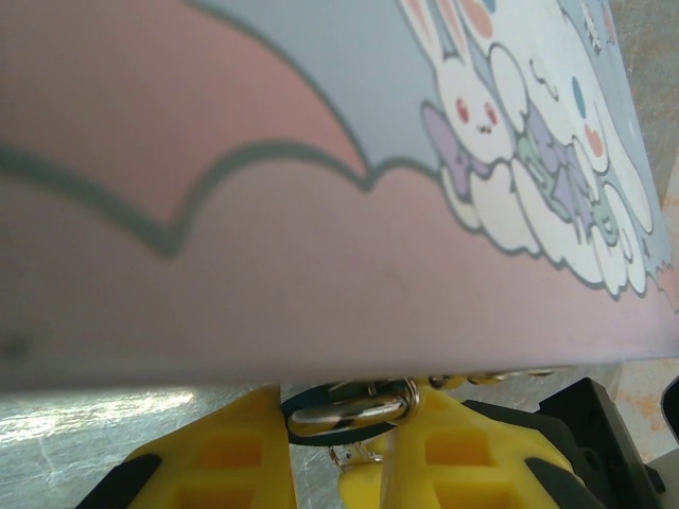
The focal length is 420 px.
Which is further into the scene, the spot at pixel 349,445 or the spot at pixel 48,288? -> I think the spot at pixel 349,445.
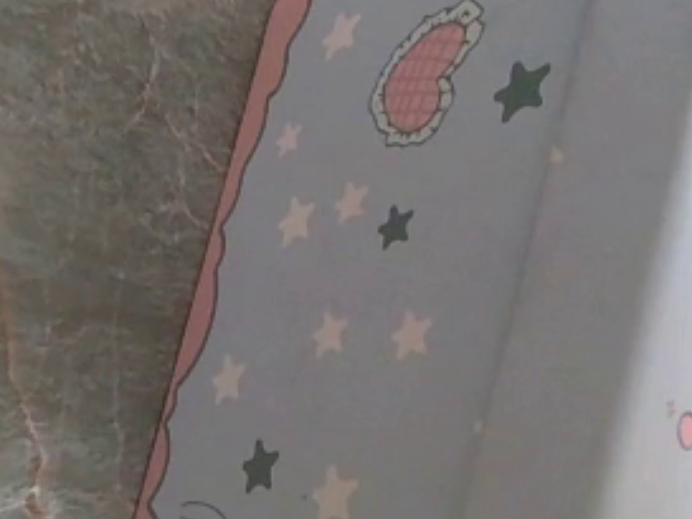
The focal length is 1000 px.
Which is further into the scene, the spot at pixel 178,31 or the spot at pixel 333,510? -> I think the spot at pixel 178,31.
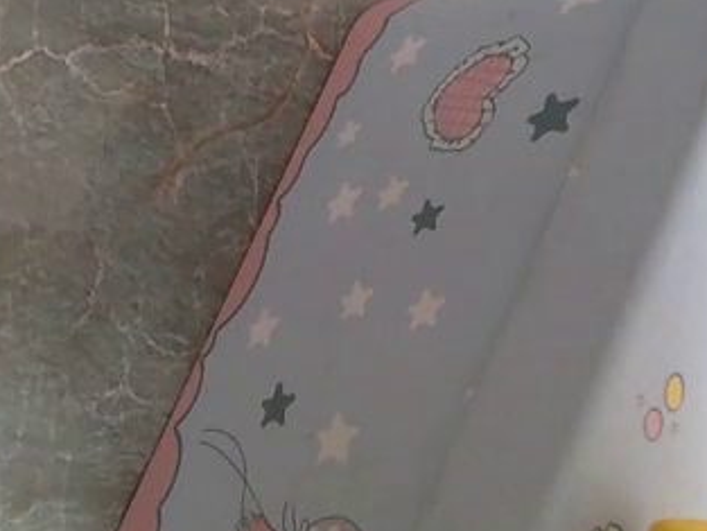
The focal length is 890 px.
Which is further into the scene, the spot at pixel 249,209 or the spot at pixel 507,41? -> I think the spot at pixel 249,209.
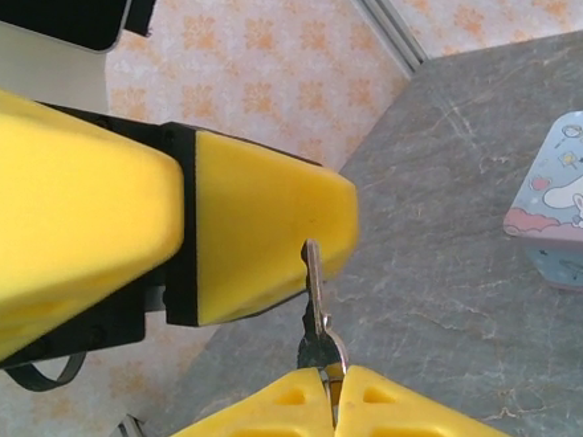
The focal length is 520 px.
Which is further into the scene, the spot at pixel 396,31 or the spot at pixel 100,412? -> I think the spot at pixel 396,31.
